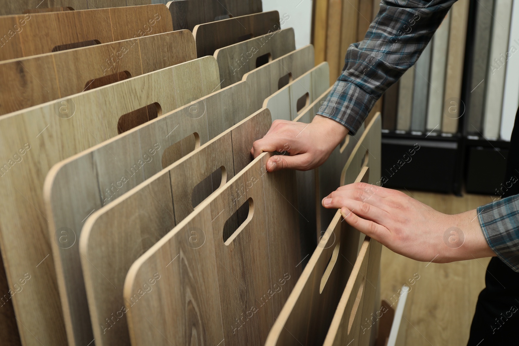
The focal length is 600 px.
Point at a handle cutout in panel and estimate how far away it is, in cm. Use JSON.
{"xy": [356, 305], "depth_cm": 86.1}
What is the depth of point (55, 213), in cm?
72.8
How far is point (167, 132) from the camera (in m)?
0.886
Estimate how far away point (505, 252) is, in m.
0.904
